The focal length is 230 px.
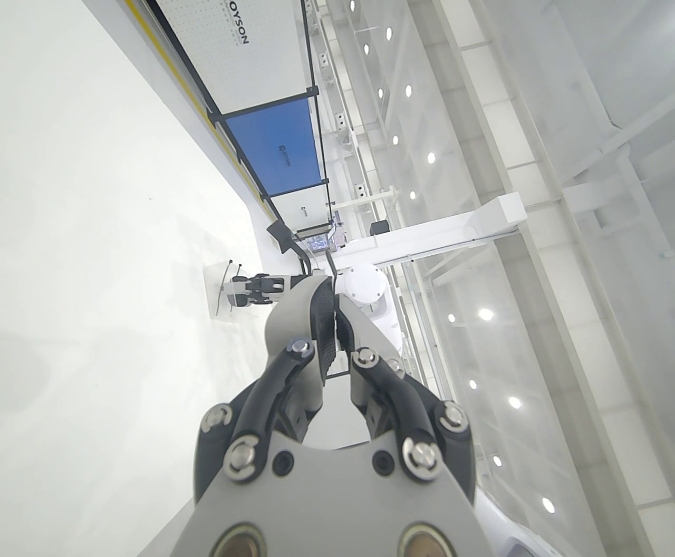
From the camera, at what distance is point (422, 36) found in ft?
11.021

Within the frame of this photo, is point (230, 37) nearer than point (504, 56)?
Yes

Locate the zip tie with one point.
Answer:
(331,266)

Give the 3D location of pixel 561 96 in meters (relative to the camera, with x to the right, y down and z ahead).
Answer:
(2.212, -1.732, 2.225)

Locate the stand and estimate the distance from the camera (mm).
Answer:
(213, 296), 419 mm

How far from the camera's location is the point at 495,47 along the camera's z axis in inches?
106.27

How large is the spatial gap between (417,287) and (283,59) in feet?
14.007

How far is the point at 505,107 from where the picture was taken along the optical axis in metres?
2.640

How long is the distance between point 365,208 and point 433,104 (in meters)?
1.895

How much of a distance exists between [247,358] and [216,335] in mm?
127

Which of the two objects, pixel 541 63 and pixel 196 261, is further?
pixel 541 63

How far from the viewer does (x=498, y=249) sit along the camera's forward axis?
9.887 ft

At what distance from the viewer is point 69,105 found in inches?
8.72

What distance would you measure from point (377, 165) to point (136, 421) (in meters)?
5.344

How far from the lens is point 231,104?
1.600 metres

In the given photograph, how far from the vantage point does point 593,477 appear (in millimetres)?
2515

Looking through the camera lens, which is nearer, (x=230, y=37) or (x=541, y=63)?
(x=230, y=37)

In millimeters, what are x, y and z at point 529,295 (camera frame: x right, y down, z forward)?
(2372, 180, 2764)

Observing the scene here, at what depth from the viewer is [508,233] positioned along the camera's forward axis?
2.692 m
